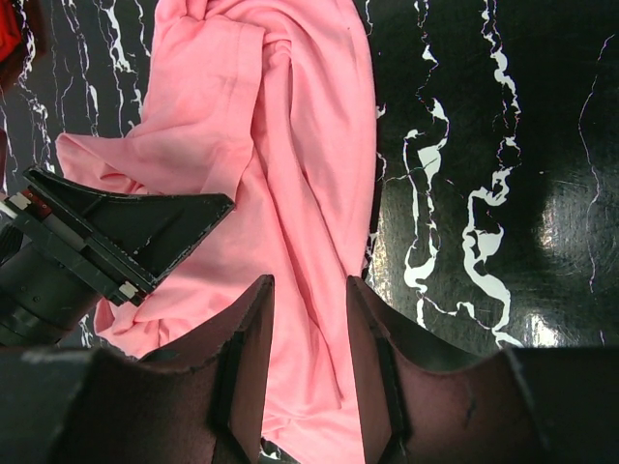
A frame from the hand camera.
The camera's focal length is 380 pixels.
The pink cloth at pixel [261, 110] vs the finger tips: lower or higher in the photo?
Higher
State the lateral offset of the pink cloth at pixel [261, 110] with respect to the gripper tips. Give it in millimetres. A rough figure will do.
35 mm left
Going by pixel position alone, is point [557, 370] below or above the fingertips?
Below
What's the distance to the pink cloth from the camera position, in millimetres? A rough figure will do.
Approximately 277 mm
